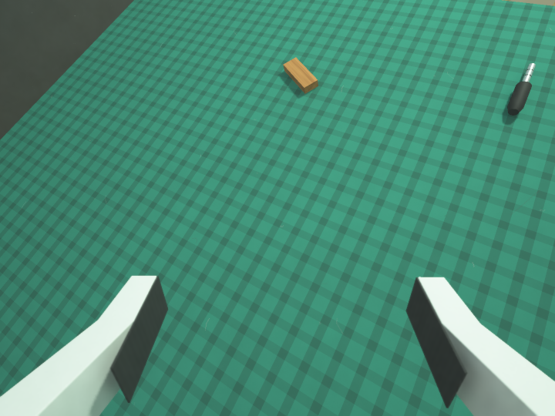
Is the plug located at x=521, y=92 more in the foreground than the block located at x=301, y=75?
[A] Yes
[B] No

A

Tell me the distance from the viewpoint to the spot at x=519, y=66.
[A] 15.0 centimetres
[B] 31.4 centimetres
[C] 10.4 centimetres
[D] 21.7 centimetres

B

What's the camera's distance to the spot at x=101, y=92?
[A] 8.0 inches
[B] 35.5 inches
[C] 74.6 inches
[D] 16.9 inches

D

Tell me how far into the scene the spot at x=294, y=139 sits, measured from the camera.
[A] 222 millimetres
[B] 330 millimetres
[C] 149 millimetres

B

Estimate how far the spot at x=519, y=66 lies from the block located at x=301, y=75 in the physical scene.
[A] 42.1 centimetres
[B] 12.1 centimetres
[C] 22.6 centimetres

C

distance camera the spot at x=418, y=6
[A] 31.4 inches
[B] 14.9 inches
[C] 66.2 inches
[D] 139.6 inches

B

